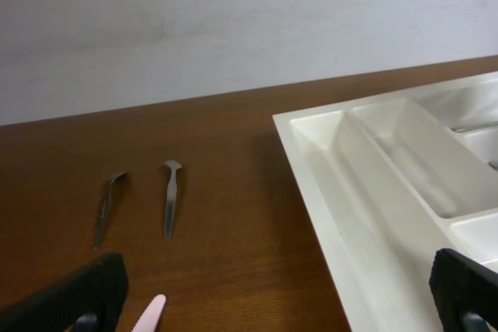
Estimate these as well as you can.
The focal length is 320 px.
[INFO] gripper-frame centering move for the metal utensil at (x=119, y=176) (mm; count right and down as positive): -213, 141
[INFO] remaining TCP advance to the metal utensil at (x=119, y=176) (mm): 295
